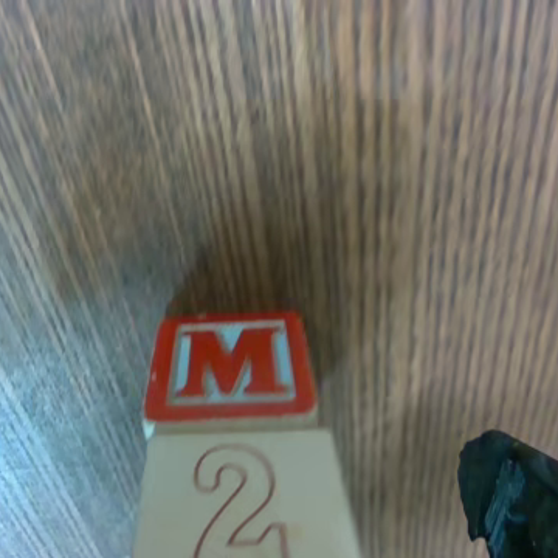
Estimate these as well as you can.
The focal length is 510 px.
Would you say the top cube is less than 4 centimeters from the gripper's fingertips? Yes or no?
Yes.
